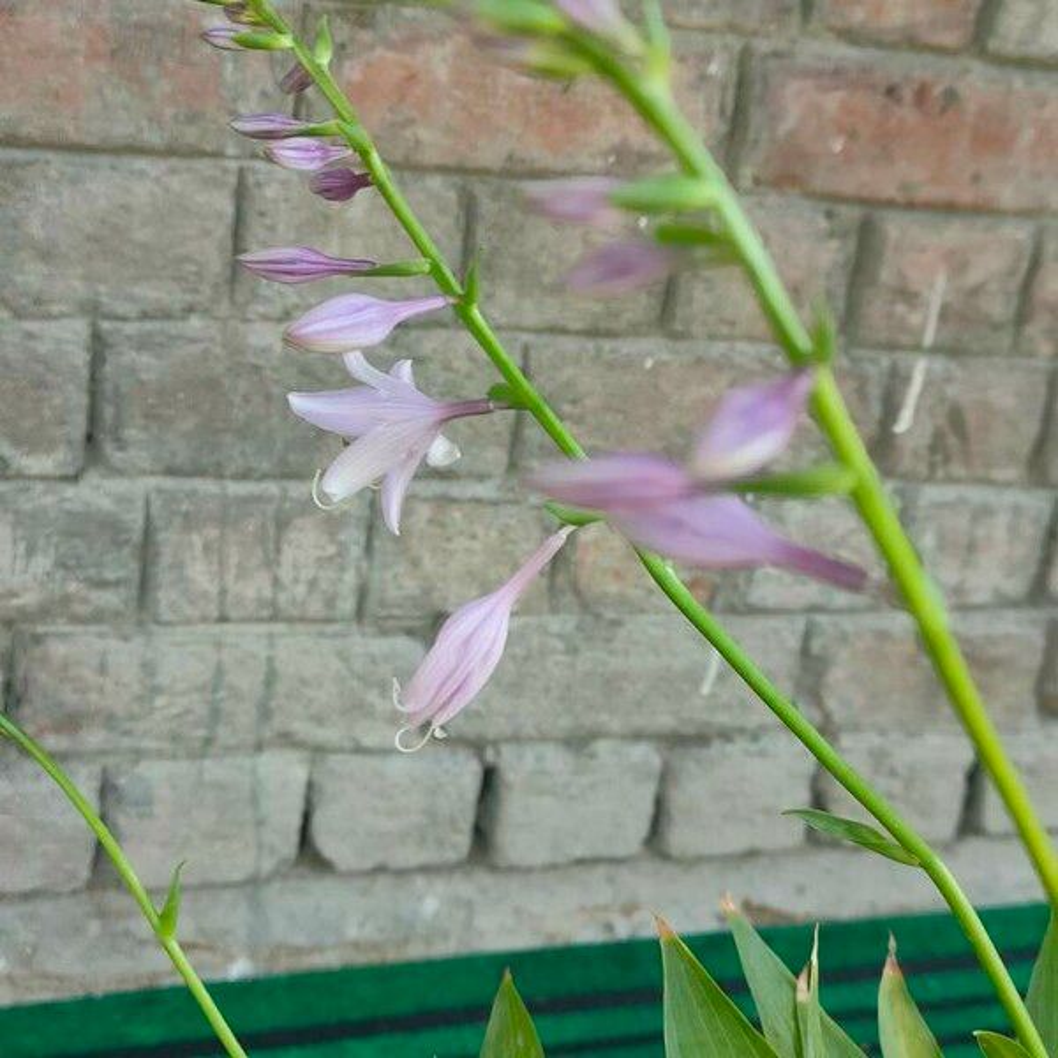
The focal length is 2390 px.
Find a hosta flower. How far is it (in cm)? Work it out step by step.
Pixel: (693, 489)
Edge pixels: (538, 489), (856, 566)
Apparent size = sqrt((856 - 538)^2 + (566 - 489)^2) = 327 px
Physical size ≈ 4.9 cm
Depth = focal length * physical size / apparent size = 2390 * 4.9 / 327 = 35.8 cm
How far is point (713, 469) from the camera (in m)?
0.352
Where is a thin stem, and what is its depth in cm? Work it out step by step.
Pixel: (676, 582)
Edge pixels: (261, 0), (1037, 1050)
Apparent size = sqrt((1037 - 261)^2 + (1050 - 0)^2) = 1306 px
Physical size ≈ 24.1 cm
Depth = focal length * physical size / apparent size = 2390 * 24.1 / 1306 = 44.1 cm
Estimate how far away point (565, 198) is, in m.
0.362
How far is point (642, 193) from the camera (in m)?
0.356
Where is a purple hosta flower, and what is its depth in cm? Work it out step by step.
Pixel: (466, 653)
Edge pixels: (397, 746), (566, 528)
Apparent size = sqrt((566 - 397)^2 + (746 - 528)^2) = 276 px
Physical size ≈ 5.3 cm
Depth = focal length * physical size / apparent size = 2390 * 5.3 / 276 = 45.9 cm
